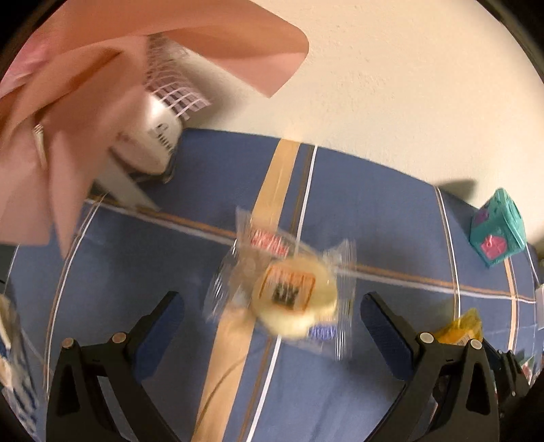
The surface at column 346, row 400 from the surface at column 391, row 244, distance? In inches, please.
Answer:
5.8
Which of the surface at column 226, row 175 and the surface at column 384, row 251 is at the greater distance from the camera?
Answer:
surface at column 226, row 175
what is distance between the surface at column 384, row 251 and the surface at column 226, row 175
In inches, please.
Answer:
6.9
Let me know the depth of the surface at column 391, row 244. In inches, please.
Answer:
7.1
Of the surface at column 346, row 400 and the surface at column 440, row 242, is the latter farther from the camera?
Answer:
yes
